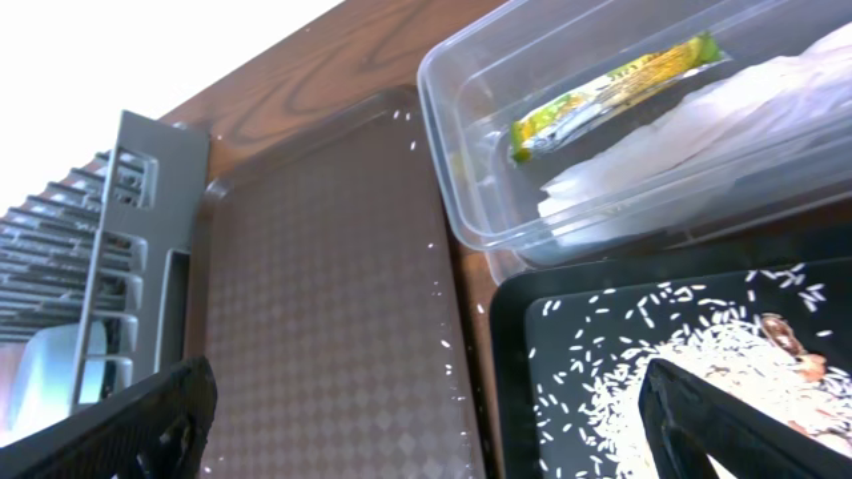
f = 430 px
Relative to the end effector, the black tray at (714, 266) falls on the right.
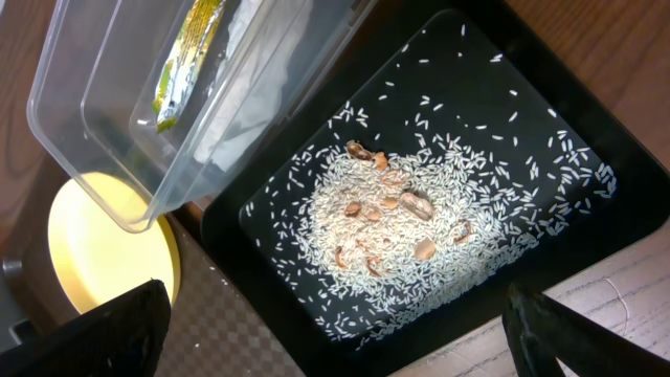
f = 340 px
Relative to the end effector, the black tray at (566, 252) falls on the right.
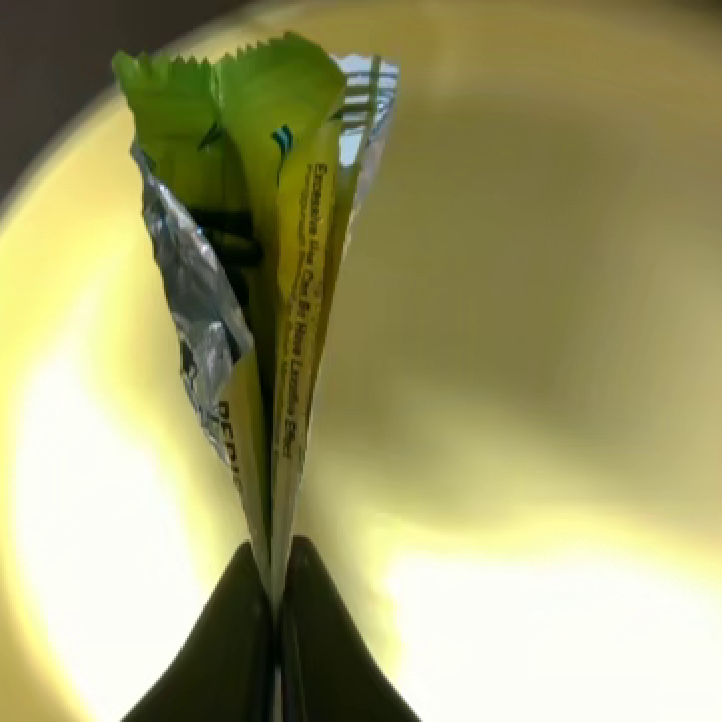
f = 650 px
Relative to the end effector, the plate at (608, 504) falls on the right.
